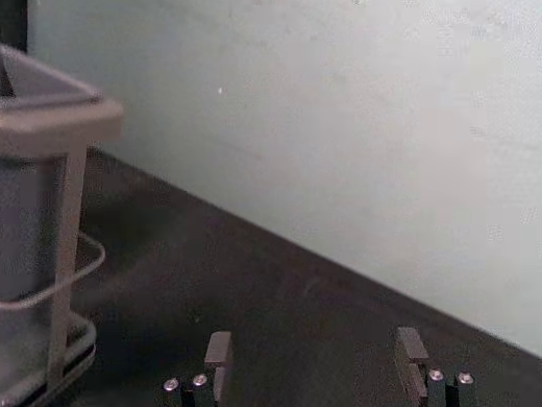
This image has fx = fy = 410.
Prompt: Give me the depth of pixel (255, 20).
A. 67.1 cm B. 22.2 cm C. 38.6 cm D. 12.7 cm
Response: A. 67.1 cm

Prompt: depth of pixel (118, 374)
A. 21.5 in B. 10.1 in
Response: B. 10.1 in

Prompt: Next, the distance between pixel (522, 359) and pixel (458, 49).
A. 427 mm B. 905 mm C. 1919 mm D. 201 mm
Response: A. 427 mm

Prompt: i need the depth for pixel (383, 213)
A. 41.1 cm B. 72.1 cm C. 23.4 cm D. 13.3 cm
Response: B. 72.1 cm

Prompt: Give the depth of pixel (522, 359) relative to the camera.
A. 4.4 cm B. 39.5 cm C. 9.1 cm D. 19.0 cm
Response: B. 39.5 cm

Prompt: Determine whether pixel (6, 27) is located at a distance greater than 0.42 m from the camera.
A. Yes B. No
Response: A. Yes

